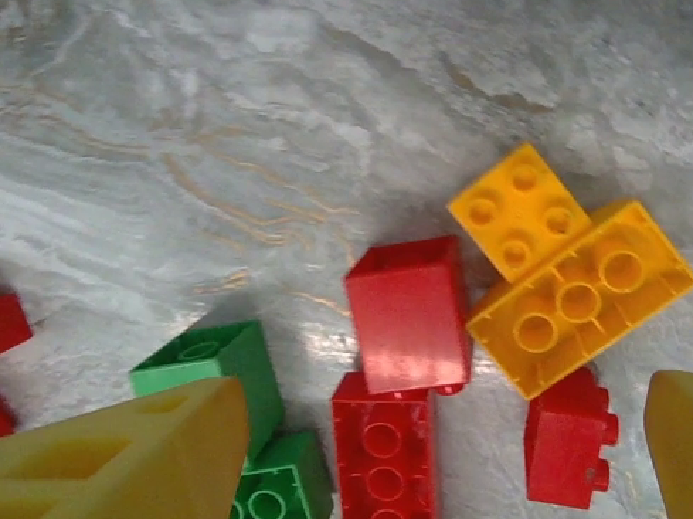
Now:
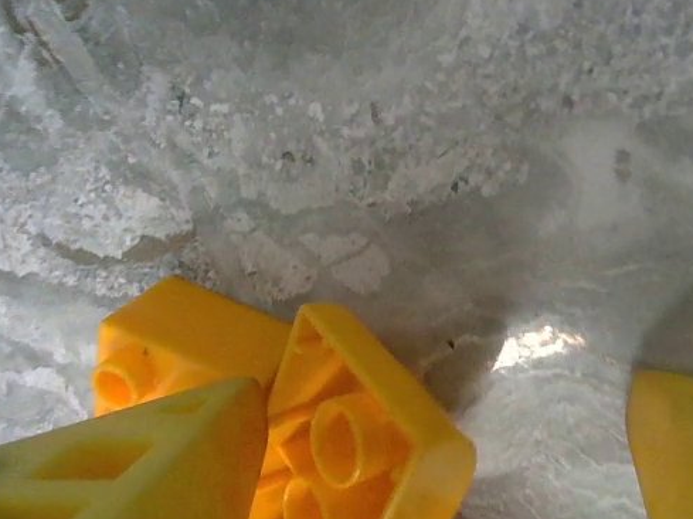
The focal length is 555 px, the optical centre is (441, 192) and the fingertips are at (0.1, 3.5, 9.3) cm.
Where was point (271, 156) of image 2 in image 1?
[631, 99]
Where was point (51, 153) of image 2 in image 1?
[497, 17]
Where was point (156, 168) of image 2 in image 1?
[560, 65]
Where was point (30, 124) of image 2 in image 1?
out of view
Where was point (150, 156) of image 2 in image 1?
[562, 58]
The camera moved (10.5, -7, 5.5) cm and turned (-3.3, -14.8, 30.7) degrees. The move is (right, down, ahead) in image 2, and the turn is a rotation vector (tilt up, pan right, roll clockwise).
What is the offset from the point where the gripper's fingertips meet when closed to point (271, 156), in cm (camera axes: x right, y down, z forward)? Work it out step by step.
Match in image 1: (631, 99)
Lens distortion: small
Corrected for the turn = (631, 99) rotated by (3.3, 14.8, -30.7) degrees = (710, -83)
Disparity in x = 710 − 271 = 439 px
Pixels from centre = 710 − 441 = 269 px
Depth = (focal length × move right − pixels from centre × move ahead) / disparity = (555 × 10.5 − 269 × 5.5) / 439 = (5827.5 − 1479.5) / 439 = 4348 / 439 = 9.9 cm
Right of the camera = (x − centre x) × depth / focal length = (271 − 441) × 9.9 / 555 = -3.0 cm
Down from the camera = (y − centre y) × depth / focal length = (156 − 192) × 9.9 / 555 = -0.6 cm
From the fingertips = (right, down, depth) − fingertips = (-3.0, -0.6, 9.9) − (0.1, 3.5, 9.3) = (-3.1, -4.1, 0.6) cm
Between the fingers? no
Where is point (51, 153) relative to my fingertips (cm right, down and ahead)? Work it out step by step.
Match in image 1: (497, 17)
Lens distortion: small
Corrected for the turn = (497, 17) rotated by (3.3, 14.8, -30.7) degrees = (529, -68)
Disparity in x = 529 − 51 = 478 px
Pixels from centre = 529 − 441 = 88 px
Depth = (focal length × move right − pixels from centre × move ahead) / disparity = (555 × 10.5 − 88 × 5.5) / 478 = (5827.5 − 484) / 478 = 5343.5 / 478 = 11.2 cm
Right of the camera = (x − centre x) × depth / focal length = (51 − 441) × 11.2 / 555 = -7.9 cm
Down from the camera = (y − centre y) × depth / focal length = (153 − 192) × 11.2 / 555 = -0.8 cm
From the fingertips = (right, down, depth) − fingertips = (-7.9, -0.8, 11.2) − (0.1, 3.5, 9.3) = (-8.0, -4.3, 1.9) cm
Between the fingers? no
